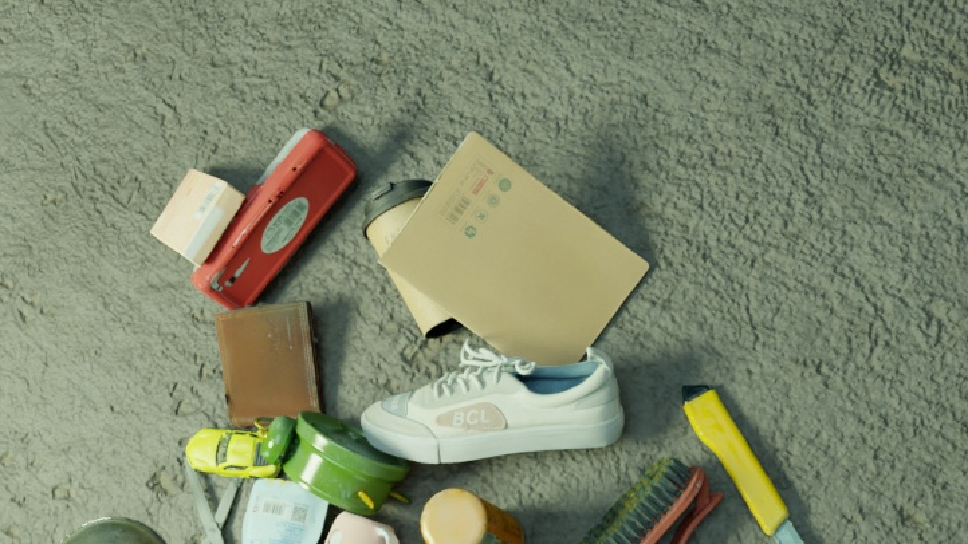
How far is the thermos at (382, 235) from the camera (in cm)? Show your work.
Edge pixels: (395, 182), (425, 336)
Physical size across the view ~ 15.2 cm
Size in pixels = sqrt((425 - 395)**2 + (336 - 182)**2) = 157 px
Focal length ~ 1230 px
Distance from the camera = focal length * physical size / size in pixels = 1230 * 15.2 / 157 = 119.1 cm
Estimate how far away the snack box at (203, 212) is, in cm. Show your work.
Edge pixels: (220, 178), (173, 250)
Physical size across the view ~ 8.9 cm
Size in pixels = sqrt((220 - 173)**2 + (250 - 178)**2) = 86 px
Distance from the camera = focal length * physical size / size in pixels = 1230 * 8.9 / 86 = 127.3 cm
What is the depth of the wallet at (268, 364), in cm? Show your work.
Edge pixels: (261, 305), (276, 416)
Physical size across the view ~ 11.4 cm
Size in pixels = sqrt((276 - 261)**2 + (416 - 305)**2) = 112 px
Distance from the camera = focal length * physical size / size in pixels = 1230 * 11.4 / 112 = 125.2 cm
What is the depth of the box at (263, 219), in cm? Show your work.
Edge pixels: (335, 143), (211, 298)
Physical size across the view ~ 20.5 cm
Size in pixels = sqrt((335 - 211)**2 + (298 - 143)**2) = 198 px
Distance from the camera = focal length * physical size / size in pixels = 1230 * 20.5 / 198 = 127.3 cm
